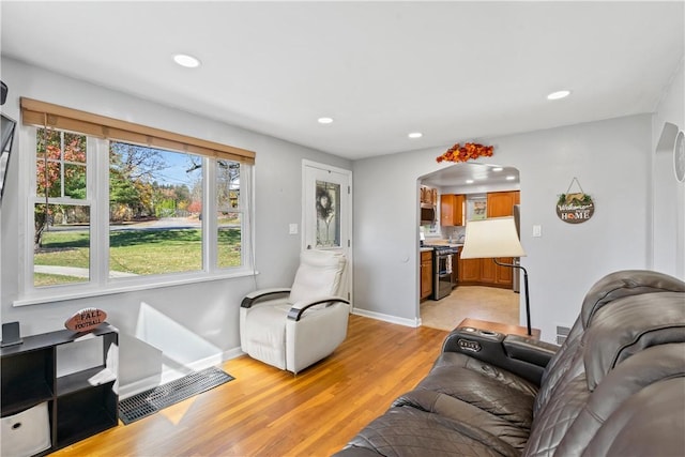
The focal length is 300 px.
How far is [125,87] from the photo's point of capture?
2230 millimetres

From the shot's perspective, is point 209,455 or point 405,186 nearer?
point 209,455

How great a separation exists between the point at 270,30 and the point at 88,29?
3.13 feet

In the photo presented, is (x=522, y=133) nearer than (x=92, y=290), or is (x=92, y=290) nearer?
(x=92, y=290)

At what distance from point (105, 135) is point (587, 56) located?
10.7 ft

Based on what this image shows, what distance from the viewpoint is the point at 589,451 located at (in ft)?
1.84

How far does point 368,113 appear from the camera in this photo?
277 centimetres

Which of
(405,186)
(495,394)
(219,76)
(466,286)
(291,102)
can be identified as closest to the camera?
(495,394)

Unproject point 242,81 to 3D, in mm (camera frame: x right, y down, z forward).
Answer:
(-713, -1045, 2160)

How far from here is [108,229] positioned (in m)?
2.31

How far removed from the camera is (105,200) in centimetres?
229

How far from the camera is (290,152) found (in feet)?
12.1

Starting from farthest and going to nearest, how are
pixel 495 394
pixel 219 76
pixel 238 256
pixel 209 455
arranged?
1. pixel 238 256
2. pixel 219 76
3. pixel 209 455
4. pixel 495 394

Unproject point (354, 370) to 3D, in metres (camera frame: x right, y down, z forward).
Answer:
(0.11, 1.31, 2.79)

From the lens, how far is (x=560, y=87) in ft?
7.32

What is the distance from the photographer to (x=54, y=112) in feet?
6.55

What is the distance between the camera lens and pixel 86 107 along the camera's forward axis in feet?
7.08

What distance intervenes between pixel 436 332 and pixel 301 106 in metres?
3.08

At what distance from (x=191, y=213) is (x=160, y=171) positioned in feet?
1.45

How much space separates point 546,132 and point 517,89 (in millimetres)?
1245

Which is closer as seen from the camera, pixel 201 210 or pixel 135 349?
pixel 135 349

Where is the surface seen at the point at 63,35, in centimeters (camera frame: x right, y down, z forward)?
(-151, -105, 165)

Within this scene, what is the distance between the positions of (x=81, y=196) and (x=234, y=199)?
124cm
